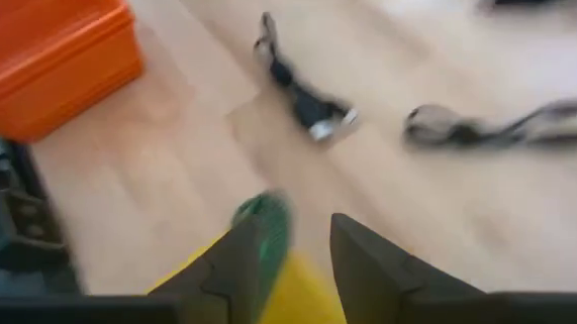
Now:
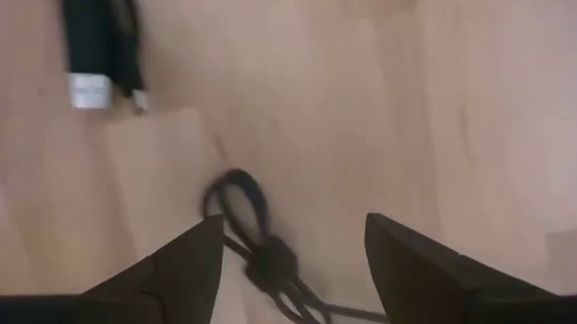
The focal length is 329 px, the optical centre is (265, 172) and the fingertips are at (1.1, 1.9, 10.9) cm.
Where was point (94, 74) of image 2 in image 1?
[323, 117]
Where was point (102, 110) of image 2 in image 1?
[329, 138]
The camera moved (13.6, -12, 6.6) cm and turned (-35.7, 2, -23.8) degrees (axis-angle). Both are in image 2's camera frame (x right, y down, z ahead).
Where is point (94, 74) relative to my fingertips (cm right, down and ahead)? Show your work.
In image 1: (323, 117)
Lens distortion: small
Corrected for the turn = (323, 117) rotated by (35.7, -2, 23.8) degrees = (405, -106)
Disparity in x = 405 - 94 = 311 px
Pixels from centre = 405 - 265 = 140 px
Depth = (focal length * move right - pixels from centre * move ahead) / disparity = (329 * 13.6 - 140 * 6.6) / 311 = (4474.4 - 924) / 311 = 3550.4 / 311 = 11.4 cm
Right of the camera = (x - centre x) * depth / focal length = (94 - 265) * 11.4 / 329 = -5.9 cm
Down from the camera = (y - centre y) * depth / focal length = (74 - 172) * 11.4 / 329 = -3.4 cm
From the fingertips = (right, down, depth) - fingertips = (-5.9, -3.4, 11.4) - (1.1, 1.9, 10.9) = (-7.0, -5.3, 0.5) cm
Is that point where the fingertips would close? no
